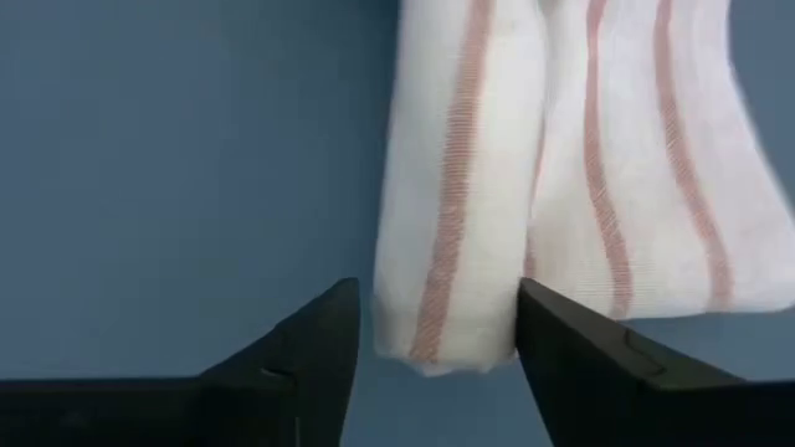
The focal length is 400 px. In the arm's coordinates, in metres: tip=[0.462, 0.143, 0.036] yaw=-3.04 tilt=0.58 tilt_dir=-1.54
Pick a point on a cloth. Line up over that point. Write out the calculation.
Cloth: pixel (578, 179)
Where the gripper would land: (438, 293)
Gap right in the image: about 0.054 m
Gap up in the image: about 0.042 m
Image right, in the arm's axes = (cos(yaw), sin(yaw)) = (cos(-3.04), sin(-3.04)) = (-0.995, -0.101)
Image up, in the arm's axes = (-sin(yaw), cos(yaw)) = (0.101, -0.995)
Move = gap right * image right + gap up * image up = 0.054 * (-0.995, -0.101) + 0.042 * (0.101, -0.995) = (-0.049, -0.047) m
New position = tip + move = (0.462, 0.143) + (-0.049, -0.047) = (0.413, 0.096) m
Distance to move = sqrt((-0.049)^2 + (-0.047)^2) = 0.068 m
Lined up before the move (within 0.02 m)? 0.068 >= 0.02, so no
